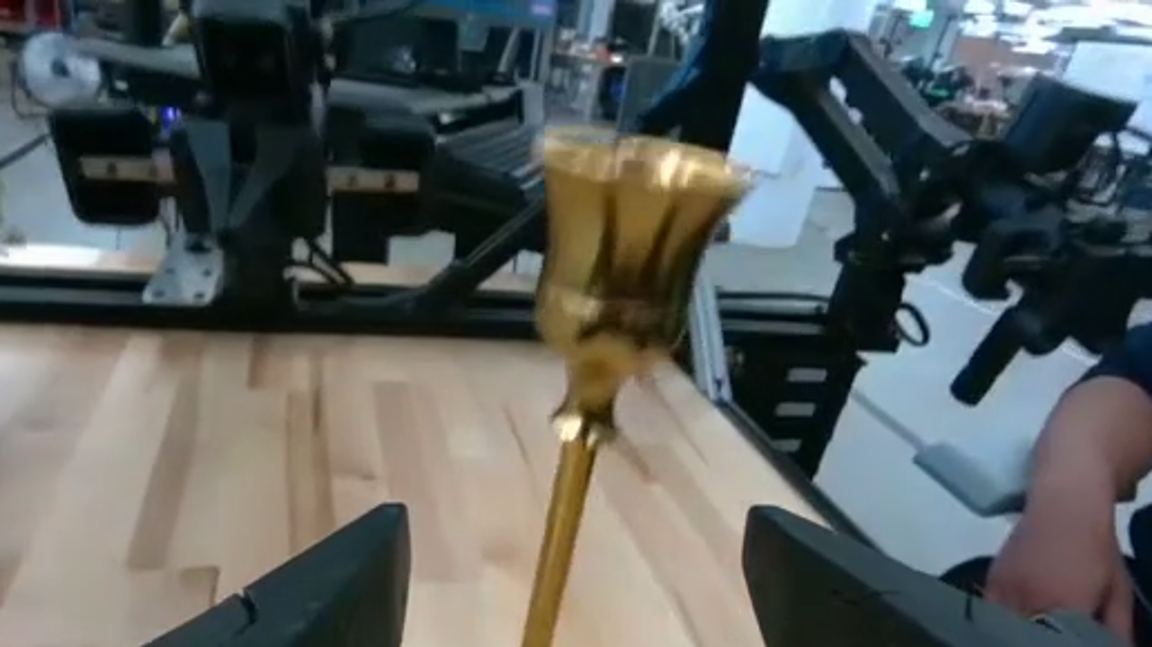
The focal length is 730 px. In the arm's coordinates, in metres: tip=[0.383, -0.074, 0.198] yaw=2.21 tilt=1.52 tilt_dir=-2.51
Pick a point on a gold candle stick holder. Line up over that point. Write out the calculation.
Gold candle stick holder: pixel (646, 192)
Spot straight below the gripper: (582, 534)
Offset right in the image ~ 0.000 m
Offset up in the image ~ 0.004 m
Image right, in the arm's axes = (cos(yaw), sin(yaw)) = (cos(2.21), sin(2.21)) = (-0.597, 0.803)
Image up, in the arm's axes = (-sin(yaw), cos(yaw)) = (-0.803, -0.597)
Move = offset right * image right + offset up * image up = 0.000 * (-0.597, 0.803) + 0.004 * (-0.803, -0.597) = (-0.003, -0.002) m
New position = tip + move = (0.383, -0.074) + (-0.003, -0.002) = (0.380, -0.076) m
Length of the move = sqrt((-0.003)**2 + (-0.002)**2) = 0.004 m
Lined up before moving (within 0.02 m)? 0.004 < 0.02, so yes
